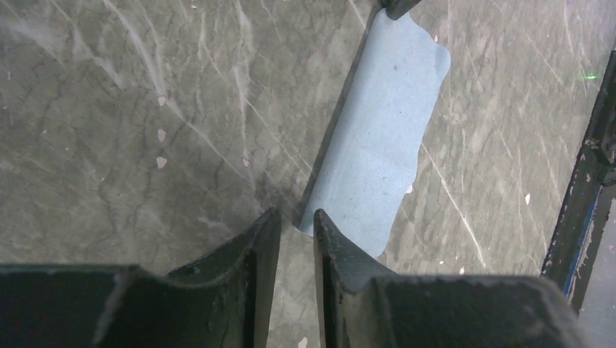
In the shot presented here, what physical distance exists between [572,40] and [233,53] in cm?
33.9

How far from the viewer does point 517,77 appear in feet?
0.835

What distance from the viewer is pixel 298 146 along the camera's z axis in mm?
157

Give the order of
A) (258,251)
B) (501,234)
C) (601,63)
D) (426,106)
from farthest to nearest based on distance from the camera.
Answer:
(601,63) → (501,234) → (426,106) → (258,251)

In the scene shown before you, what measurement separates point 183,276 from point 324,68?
0.124m

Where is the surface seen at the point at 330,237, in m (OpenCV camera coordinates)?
(0.008, 0.020, 0.102)

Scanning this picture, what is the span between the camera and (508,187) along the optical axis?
26.4cm

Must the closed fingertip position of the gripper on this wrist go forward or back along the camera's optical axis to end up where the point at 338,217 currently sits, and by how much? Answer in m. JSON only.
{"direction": "forward", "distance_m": 0.022}

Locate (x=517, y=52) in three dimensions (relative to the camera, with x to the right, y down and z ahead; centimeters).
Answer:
(17.0, -10.0, 25.1)

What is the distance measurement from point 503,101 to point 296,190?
7.75 inches

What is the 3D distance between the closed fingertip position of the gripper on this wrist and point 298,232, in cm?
1.7

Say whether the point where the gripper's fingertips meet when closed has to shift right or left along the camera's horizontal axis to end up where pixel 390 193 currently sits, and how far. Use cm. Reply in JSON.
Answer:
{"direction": "right", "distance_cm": 5.6}

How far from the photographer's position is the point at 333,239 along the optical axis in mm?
100

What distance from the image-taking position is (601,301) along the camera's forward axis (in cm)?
40.7

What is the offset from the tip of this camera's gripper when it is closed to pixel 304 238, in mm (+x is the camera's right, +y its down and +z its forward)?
(4, 15, 15)

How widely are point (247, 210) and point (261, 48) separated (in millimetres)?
74

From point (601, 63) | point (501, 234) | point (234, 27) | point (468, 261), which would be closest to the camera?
point (234, 27)

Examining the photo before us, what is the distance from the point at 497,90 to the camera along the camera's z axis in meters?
0.242

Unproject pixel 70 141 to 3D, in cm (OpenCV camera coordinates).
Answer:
(-8.3, -1.2, 10.9)

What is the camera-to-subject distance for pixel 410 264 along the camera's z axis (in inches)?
8.26

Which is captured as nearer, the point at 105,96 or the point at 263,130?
the point at 105,96

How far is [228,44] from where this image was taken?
0.134m

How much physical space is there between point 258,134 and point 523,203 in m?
0.260

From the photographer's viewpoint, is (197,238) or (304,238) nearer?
(197,238)

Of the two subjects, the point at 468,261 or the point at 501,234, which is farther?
the point at 501,234

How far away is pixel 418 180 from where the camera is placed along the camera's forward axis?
0.205 metres
